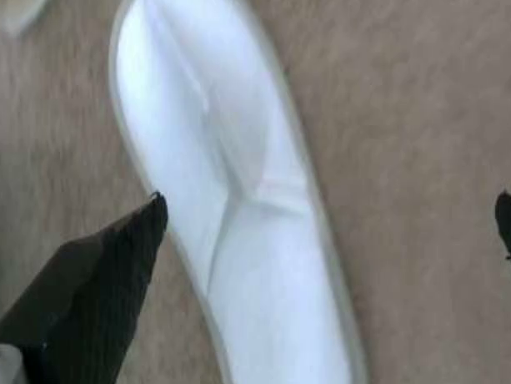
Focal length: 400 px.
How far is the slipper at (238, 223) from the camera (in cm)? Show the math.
True size: about 9.2 cm
Edge pixels: (177, 247), (319, 193)
Size in the image = sqrt((319 - 177)^2 + (247 - 193)^2) = 152 px
Distance = focal length * true size / size in the image = 400 * 9.2 / 152 = 24.2 cm
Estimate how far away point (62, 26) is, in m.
0.29
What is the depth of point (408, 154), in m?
0.23
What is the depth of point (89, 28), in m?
0.29
